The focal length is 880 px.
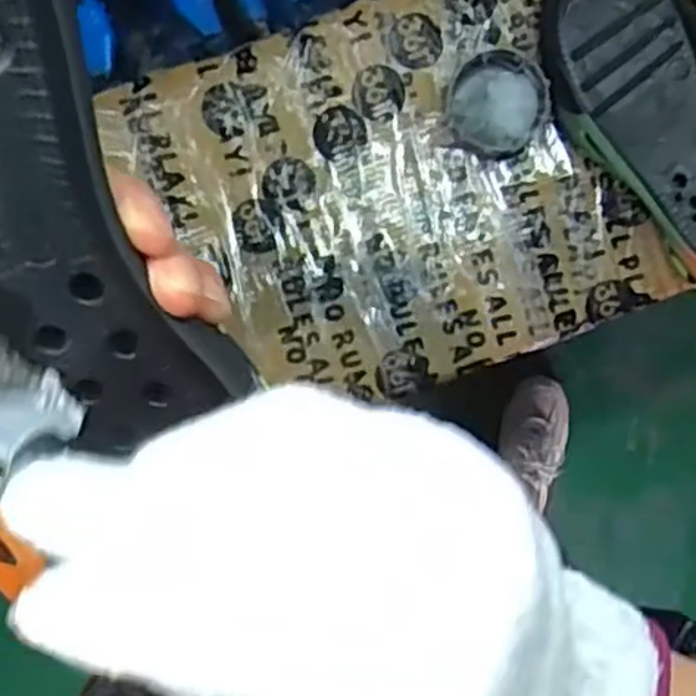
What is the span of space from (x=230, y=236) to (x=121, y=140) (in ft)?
0.290

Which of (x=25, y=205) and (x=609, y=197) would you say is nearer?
(x=25, y=205)

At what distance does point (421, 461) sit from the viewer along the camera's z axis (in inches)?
7.48

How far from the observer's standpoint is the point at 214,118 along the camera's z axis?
0.556m

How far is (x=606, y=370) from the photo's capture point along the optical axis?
1272mm

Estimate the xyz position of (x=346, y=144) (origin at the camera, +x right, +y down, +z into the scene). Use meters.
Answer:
(0.000, -0.128, 0.557)

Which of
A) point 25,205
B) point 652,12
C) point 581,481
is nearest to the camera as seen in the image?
point 25,205

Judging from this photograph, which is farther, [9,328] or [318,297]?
[318,297]

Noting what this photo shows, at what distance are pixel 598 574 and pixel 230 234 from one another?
0.933 metres

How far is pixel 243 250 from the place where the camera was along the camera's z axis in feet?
1.846

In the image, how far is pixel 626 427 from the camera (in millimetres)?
1268

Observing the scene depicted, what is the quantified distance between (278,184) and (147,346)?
33.4cm

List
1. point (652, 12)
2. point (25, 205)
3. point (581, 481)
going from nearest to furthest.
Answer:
point (25, 205) → point (652, 12) → point (581, 481)

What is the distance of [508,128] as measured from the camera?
55.1 centimetres

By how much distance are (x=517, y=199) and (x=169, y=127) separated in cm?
22.2

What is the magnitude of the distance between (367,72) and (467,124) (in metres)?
0.071

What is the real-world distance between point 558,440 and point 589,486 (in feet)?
0.359

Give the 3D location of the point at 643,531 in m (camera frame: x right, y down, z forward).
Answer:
(0.434, 0.270, 1.257)

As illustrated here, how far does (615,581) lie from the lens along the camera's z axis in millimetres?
1262

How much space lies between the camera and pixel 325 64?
55.4 cm

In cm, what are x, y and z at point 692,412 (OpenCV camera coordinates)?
(50.0, 9.4, 124.6)

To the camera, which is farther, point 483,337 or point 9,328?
point 483,337

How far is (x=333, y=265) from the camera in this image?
56.1 cm
